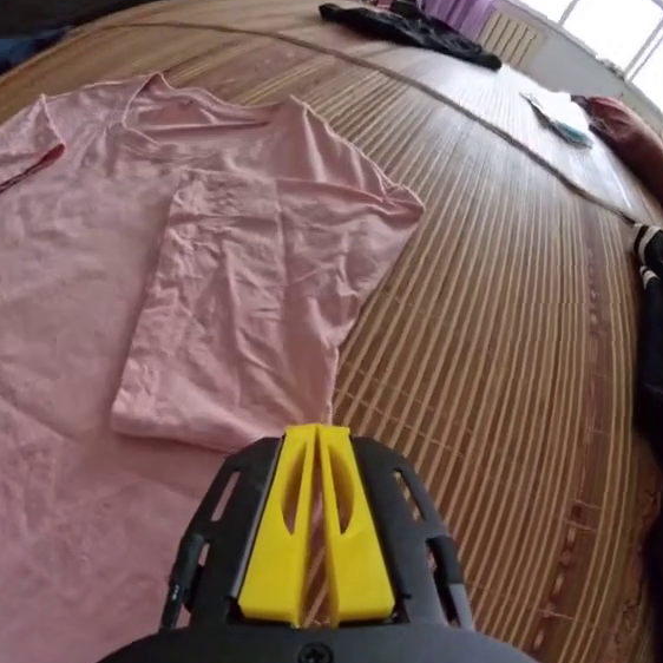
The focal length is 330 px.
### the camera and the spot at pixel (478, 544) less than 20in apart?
yes

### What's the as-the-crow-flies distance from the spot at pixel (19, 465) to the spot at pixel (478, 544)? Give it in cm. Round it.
Somewhere around 54cm.

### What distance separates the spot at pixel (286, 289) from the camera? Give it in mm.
414mm or so.

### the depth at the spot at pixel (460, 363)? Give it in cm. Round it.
Depth: 44cm.

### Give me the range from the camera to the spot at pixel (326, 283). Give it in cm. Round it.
The camera is 43cm from the spot at pixel (326, 283).

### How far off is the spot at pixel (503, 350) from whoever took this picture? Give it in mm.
Depth: 469mm.

